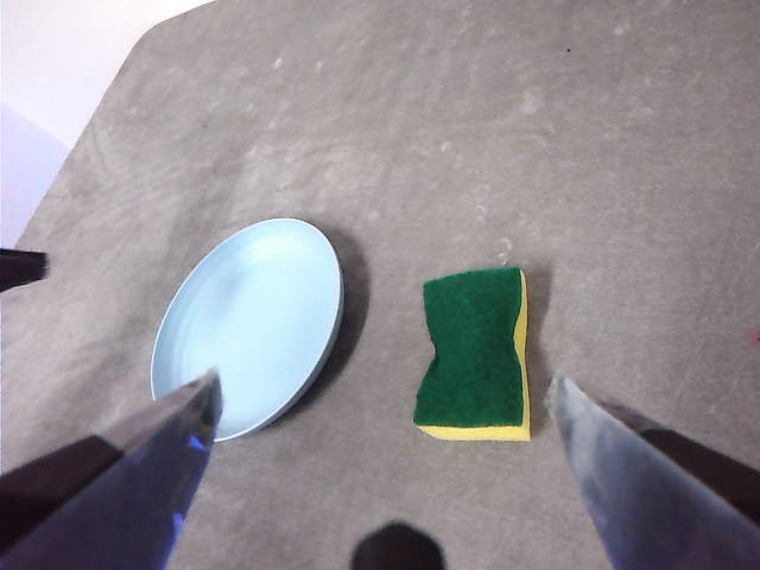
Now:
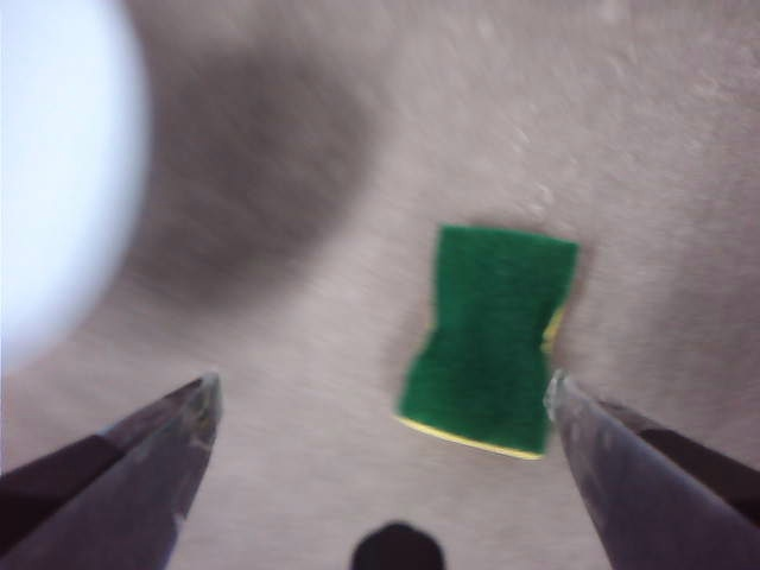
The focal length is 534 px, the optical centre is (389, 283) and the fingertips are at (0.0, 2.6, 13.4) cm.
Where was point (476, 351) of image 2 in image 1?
[459, 362]
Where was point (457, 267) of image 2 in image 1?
[437, 307]
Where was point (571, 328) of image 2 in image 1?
[544, 333]
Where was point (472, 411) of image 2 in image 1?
[462, 404]
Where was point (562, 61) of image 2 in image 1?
[501, 150]
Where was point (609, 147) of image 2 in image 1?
[546, 197]
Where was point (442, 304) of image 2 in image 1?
[433, 337]
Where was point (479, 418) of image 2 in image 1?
[468, 408]
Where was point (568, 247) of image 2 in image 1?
[513, 270]
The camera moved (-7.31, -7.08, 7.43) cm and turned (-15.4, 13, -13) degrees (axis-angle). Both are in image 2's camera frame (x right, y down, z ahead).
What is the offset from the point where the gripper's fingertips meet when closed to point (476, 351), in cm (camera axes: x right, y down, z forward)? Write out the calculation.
Match in image 1: (459, 362)
Lens distortion: small
With the camera's turn undone = (459, 362) rotated by (15.4, -13, 13) degrees = (334, 218)
Shift in x = 334 − 476 = -142 px
Pixels from centre = 334 − 389 = -55 px
Depth = (focal length × move right − pixels from centre × move ahead) / shift = (534 × (-7.31) − (-55) × 7.43) / (-142) = (-3903.54 − (-408.65)) / (-142) = -3494.89 / (-142) = 24.6 cm
Right of the camera = (x − centre x) × depth / focal length = (476 − 389) × 24.6 / 534 = 4.0 cm
Down from the camera = (y − centre y) × depth / focal length = (351 − 283) × 24.6 / 534 = 3.1 cm
From the fingertips = (right, down, depth) − fingertips = (4.0, 3.1, 24.6) − (0.0, 2.6, 13.4) = (4.0, 0.5, 11.2) cm
Between the fingers? no
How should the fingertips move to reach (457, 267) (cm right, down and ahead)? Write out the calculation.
Match in image 1: (437, 307)
Lens distortion: small
With the camera's turn undone = (437, 307) rotated by (15.4, -13, 13) degrees = (325, 158)
Shift in x = 325 − 457 = -132 px
Pixels from centre = 325 − 389 = -64 px
Depth = (focal length × move right − pixels from centre × move ahead) / shift = (534 × (-7.31) − (-64) × 7.43) / (-132) = (-3903.54 − (-475.52)) / (-132) = -3428.02 / (-132) = 26.0 cm
Right of the camera = (x − centre x) × depth / focal length = (457 − 389) × 26.0 / 534 = 3.3 cm
Down from the camera = (y − centre y) × depth / focal length = (267 − 283) × 26.0 / 534 = -0.8 cm
From the fingertips = (right, down, depth) − fingertips = (3.3, -0.8, 26.0) − (0.0, 2.6, 13.4) = (3.3, -3.4, 12.6) cm
Between the fingers? no
